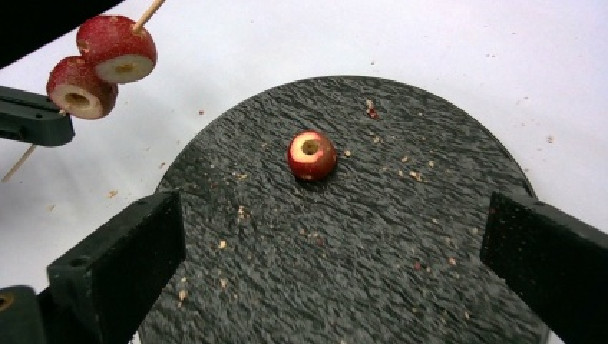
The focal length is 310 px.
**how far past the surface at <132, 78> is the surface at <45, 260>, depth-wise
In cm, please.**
5.7

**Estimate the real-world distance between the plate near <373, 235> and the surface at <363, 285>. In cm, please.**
2.7

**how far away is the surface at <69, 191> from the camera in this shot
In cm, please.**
24.1

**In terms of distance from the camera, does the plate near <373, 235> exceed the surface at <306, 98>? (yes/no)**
no

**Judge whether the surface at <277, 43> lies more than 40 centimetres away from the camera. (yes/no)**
no

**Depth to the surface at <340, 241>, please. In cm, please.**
16.9

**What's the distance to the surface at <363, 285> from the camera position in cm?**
15.5

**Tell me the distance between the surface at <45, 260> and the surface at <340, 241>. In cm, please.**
20.3

